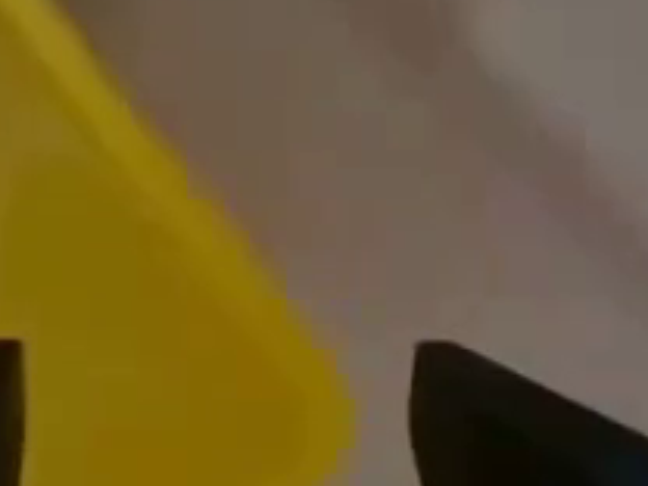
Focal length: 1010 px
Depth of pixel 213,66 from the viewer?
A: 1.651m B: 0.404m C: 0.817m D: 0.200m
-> D
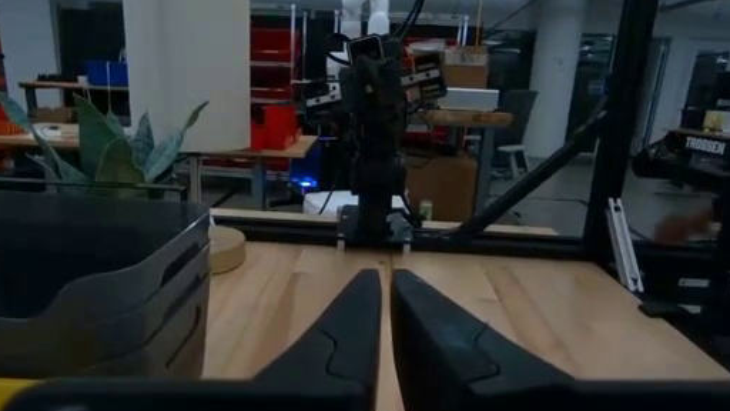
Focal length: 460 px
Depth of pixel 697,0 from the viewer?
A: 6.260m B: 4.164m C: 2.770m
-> B
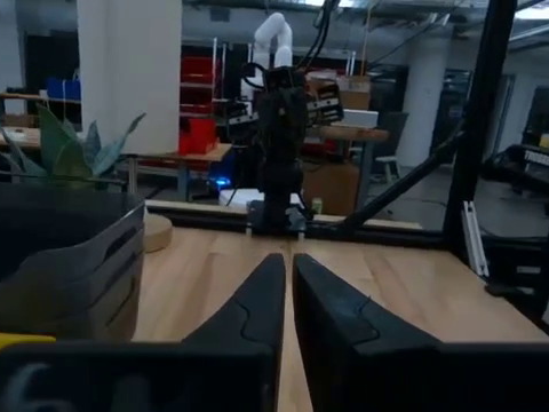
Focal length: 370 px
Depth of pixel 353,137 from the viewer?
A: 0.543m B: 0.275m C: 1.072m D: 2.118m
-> D
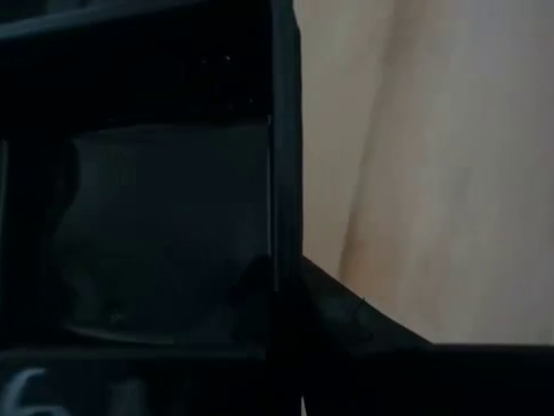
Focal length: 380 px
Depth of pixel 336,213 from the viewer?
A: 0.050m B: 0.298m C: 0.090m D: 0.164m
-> B
